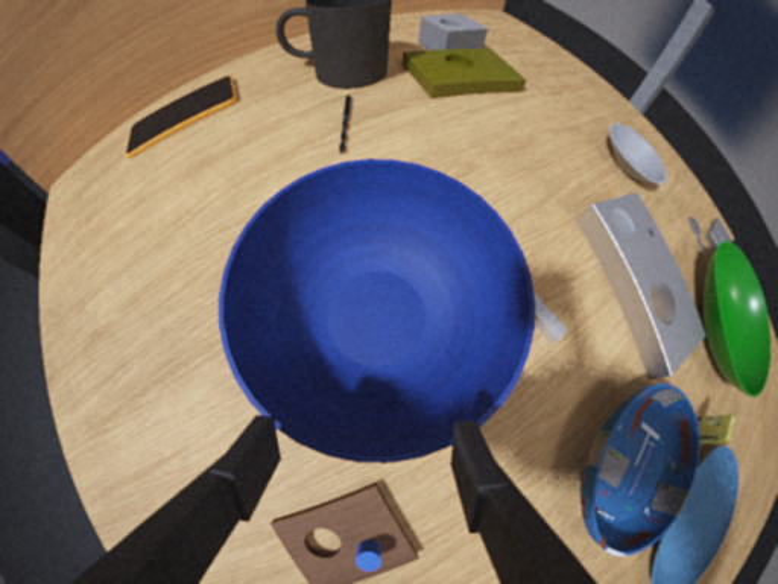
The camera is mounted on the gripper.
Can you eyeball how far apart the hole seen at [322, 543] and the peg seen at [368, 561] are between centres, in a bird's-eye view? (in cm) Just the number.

3

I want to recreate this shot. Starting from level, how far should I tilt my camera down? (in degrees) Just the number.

71

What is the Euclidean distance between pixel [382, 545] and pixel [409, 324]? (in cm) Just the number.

14

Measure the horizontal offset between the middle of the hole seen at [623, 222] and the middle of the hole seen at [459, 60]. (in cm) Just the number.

25

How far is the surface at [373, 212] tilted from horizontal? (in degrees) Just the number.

56

